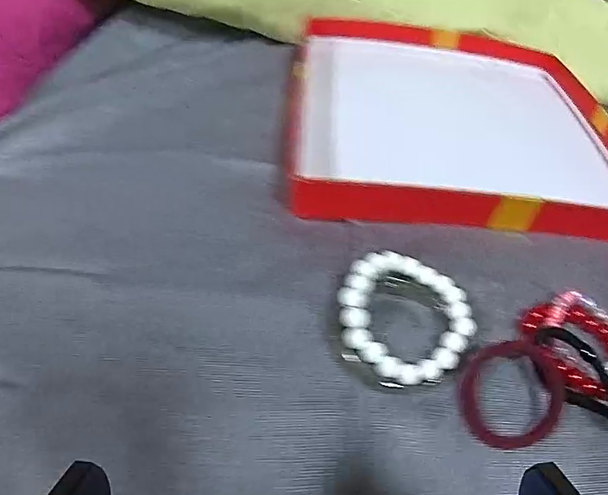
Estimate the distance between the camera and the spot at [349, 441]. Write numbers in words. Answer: eighteen centimetres
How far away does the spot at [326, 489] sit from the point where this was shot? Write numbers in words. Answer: seventeen centimetres
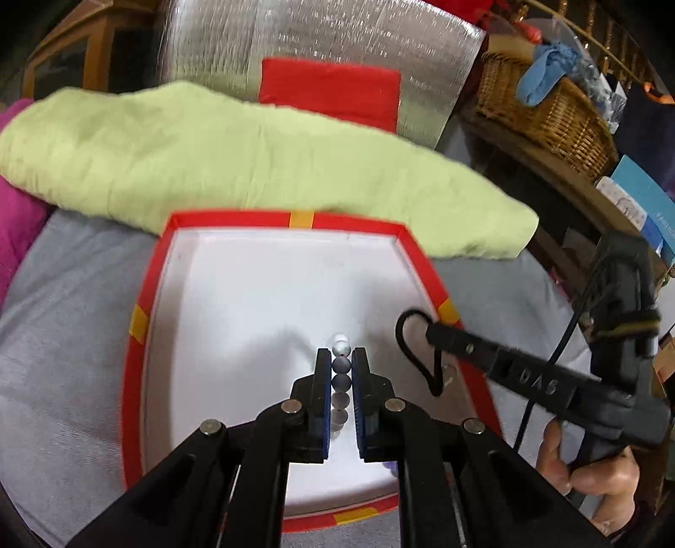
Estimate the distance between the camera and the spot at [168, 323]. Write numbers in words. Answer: eighteen centimetres
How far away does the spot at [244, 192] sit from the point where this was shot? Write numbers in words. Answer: twenty-three centimetres
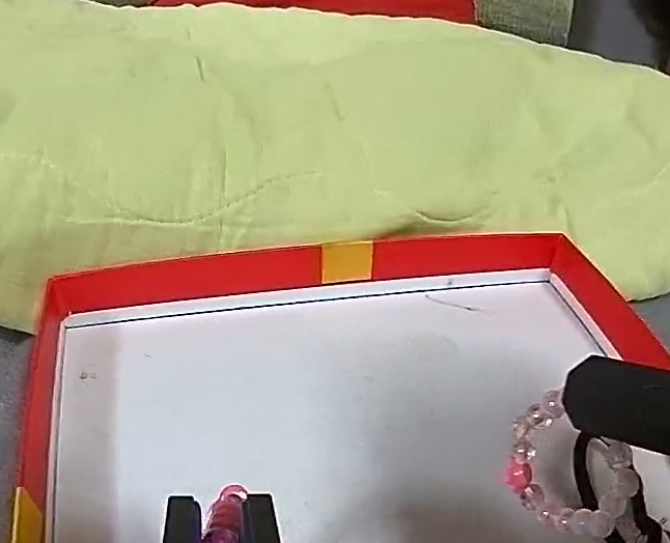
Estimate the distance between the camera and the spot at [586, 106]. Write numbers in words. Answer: forty centimetres
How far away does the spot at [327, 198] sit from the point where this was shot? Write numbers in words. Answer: thirty centimetres
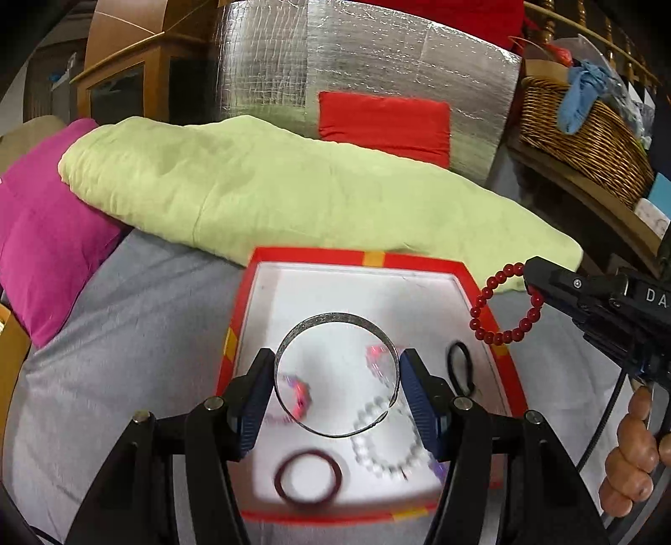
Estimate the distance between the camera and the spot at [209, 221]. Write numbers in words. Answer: twenty-five centimetres
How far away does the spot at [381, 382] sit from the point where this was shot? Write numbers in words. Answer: twenty-one centimetres
